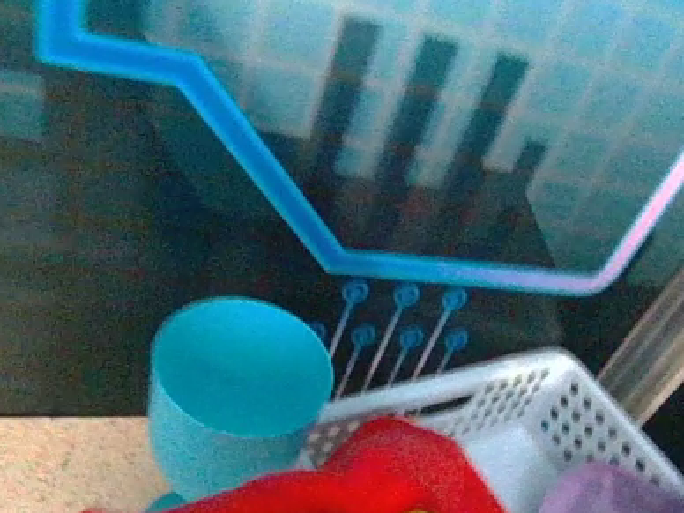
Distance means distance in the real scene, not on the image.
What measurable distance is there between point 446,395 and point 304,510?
1.294ft

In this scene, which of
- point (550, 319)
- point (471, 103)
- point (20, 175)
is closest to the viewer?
point (20, 175)

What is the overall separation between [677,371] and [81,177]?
448 mm

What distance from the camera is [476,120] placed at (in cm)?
38.2

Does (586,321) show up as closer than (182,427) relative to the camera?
No

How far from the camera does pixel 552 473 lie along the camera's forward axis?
1.739 ft

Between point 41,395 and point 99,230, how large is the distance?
0.14 m

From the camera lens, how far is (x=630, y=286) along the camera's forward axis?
50.3 centimetres

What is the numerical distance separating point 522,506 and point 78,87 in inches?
15.90

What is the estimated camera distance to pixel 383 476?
88 mm

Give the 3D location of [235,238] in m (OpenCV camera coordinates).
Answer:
(-0.061, -0.010, 0.398)

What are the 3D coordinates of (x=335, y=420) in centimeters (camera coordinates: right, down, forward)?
(-0.4, 10.1, 41.9)

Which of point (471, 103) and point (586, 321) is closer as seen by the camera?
point (471, 103)

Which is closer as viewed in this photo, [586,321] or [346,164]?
[346,164]

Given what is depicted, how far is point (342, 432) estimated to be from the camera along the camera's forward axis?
0.43m

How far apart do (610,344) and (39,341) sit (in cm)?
41.9

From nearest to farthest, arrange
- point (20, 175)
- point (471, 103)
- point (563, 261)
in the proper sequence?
point (20, 175), point (471, 103), point (563, 261)

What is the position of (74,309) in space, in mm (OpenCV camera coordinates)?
(-154, 31, 402)

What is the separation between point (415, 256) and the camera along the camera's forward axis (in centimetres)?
43.9

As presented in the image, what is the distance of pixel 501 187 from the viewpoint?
1.368ft

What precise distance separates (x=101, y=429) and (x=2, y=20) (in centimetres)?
26.6

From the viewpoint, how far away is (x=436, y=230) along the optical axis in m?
0.43

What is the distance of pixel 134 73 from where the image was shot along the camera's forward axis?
325mm
